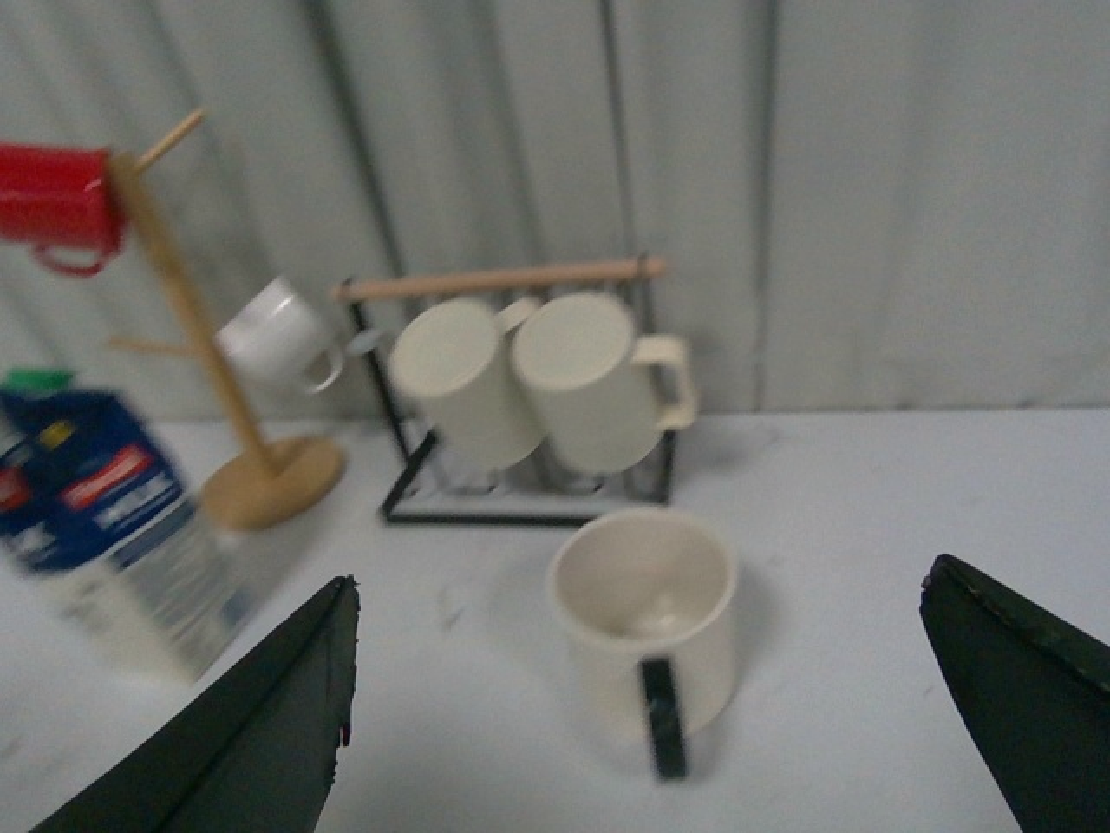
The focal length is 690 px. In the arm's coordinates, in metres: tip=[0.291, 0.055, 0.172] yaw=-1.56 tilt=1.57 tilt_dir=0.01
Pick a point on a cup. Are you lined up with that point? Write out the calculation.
Cup: pixel (583, 365)
Spot straight below the gripper: below the picture
Offset right in the picture ≈ -0.008 m
Offset up in the picture ≈ 0.286 m
Picture right, in the arm's axes = (cos(yaw), sin(yaw)) = (cos(-1.56), sin(-1.56)) = (0.011, -1.000)
Picture up, in the arm's axes = (-sin(yaw), cos(yaw)) = (1.000, 0.011)
Move = offset right · picture right + offset up · picture up = -0.008 · (0.011, -1.000) + 0.286 · (1.000, 0.011) = (0.286, 0.011) m
Goal = tip + move = (0.291, 0.055) + (0.286, 0.011) = (0.577, 0.066) m
Length of the move = √(0.286² + 0.011²) = 0.286 m
Lined up (within 0.02 m)? 0.286 ≥ 0.02, so no
